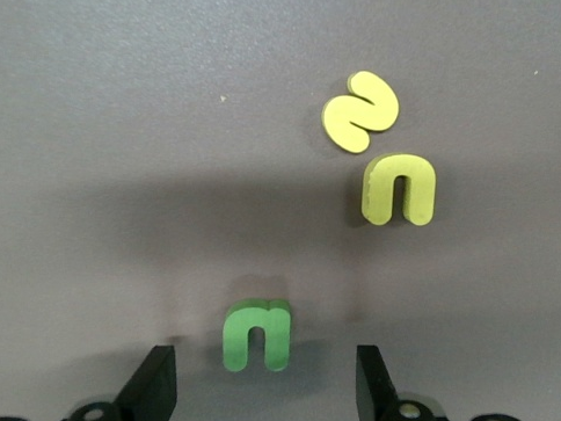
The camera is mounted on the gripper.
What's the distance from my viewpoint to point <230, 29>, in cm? 14.1 centimetres
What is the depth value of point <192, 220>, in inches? 6.0 inches
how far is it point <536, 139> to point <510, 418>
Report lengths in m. 0.095 metres
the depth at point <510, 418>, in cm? 10.6 centimetres
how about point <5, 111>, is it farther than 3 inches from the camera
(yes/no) yes
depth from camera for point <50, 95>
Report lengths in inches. 5.6 inches
